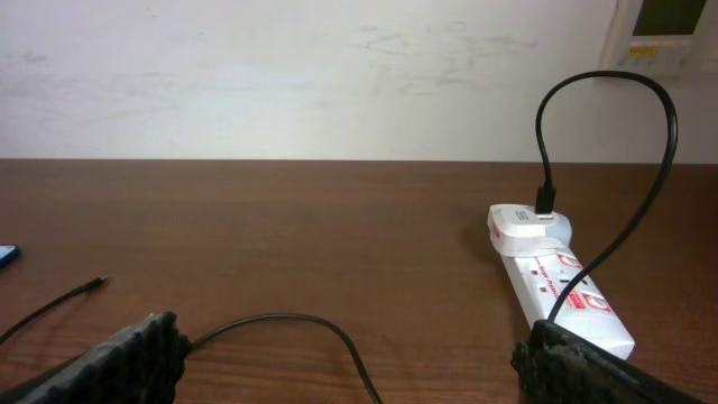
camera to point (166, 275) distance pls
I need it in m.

0.375 m.

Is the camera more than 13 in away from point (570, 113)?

Yes.

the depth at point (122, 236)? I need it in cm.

43.9 cm.

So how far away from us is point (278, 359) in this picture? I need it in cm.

28.4 cm.

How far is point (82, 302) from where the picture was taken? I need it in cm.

34.3 cm.

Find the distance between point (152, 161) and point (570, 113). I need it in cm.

70.4 cm.

